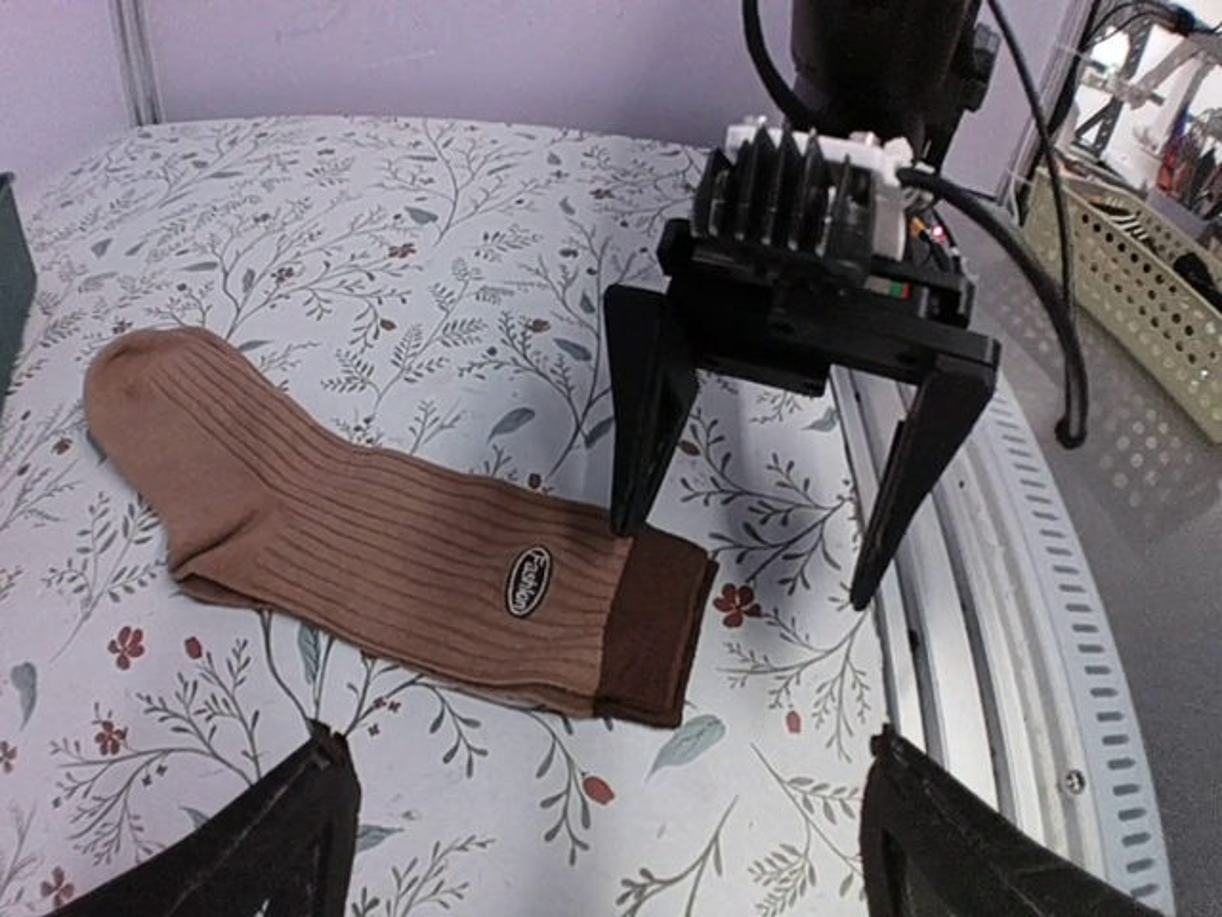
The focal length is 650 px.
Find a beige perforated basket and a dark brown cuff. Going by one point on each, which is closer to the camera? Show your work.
Beige perforated basket: pixel (1131, 287), depth ≈ 40.0 cm
Dark brown cuff: pixel (652, 639), depth ≈ 20.7 cm
Compare the depths: 20.7 < 40.0
Closer to the camera: dark brown cuff
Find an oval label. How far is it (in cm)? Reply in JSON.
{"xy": [527, 583], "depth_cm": 21.9}
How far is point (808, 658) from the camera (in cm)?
21.9
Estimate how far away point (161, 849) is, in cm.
14.2
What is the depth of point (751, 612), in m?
0.230
